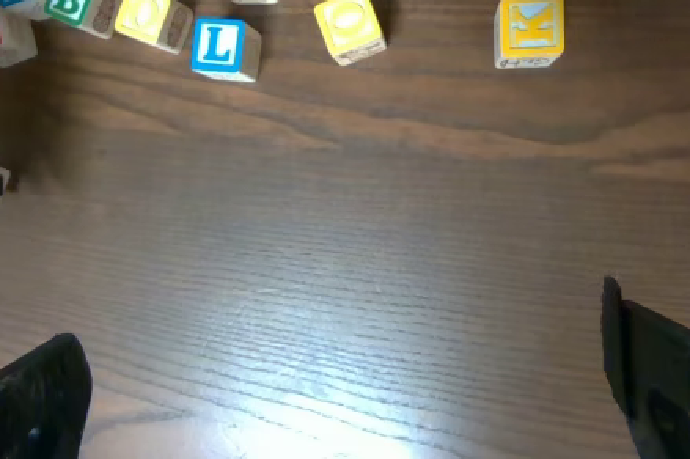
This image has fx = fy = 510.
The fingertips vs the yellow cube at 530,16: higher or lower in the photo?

Lower.

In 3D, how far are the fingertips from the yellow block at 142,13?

0.263 m.

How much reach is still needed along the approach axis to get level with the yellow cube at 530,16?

0.190 m.

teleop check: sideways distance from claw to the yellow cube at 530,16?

Right 0.099 m.

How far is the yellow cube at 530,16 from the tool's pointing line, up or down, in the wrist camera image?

Up 0.038 m.

